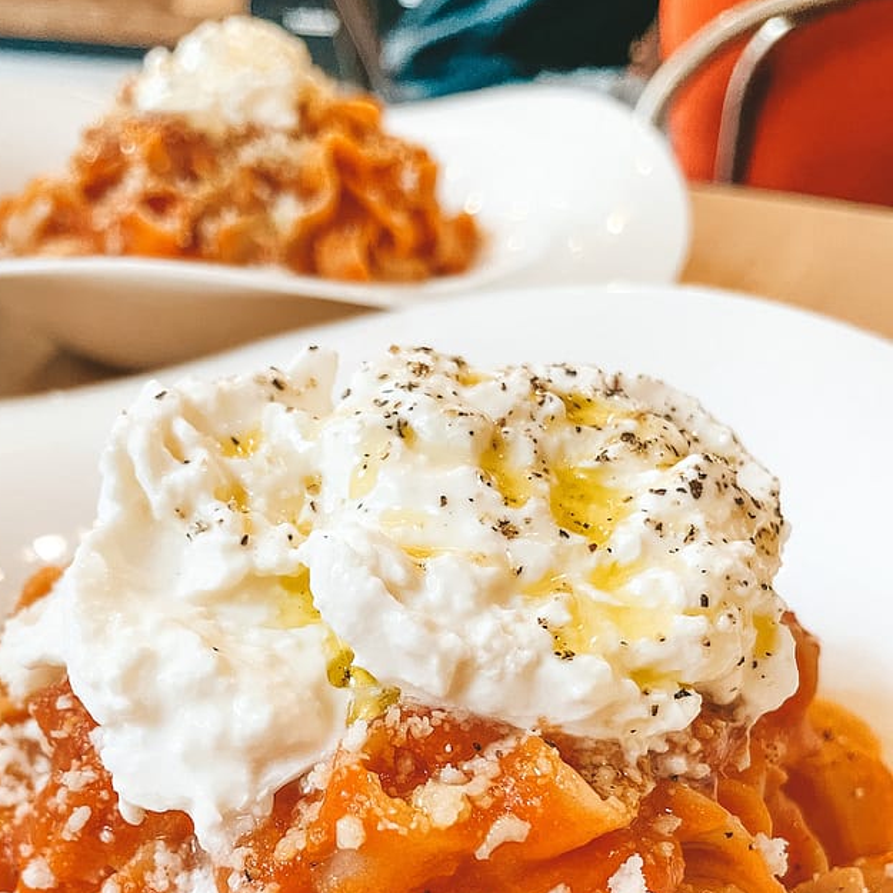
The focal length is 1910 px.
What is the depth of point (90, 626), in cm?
21.3
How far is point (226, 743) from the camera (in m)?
0.21
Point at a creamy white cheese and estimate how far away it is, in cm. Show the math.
Pixel: (403, 572)
Opposite edges: (5, 630), (777, 525)
Size in the image = sqrt((777 - 5)^2 + (630 - 525)^2) = 779 px
Physical size: about 8.8 cm
Distance from the camera = focal length * physical size / size in the image = 1910 * 8.8 / 779 = 21.6 cm
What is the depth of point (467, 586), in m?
0.21
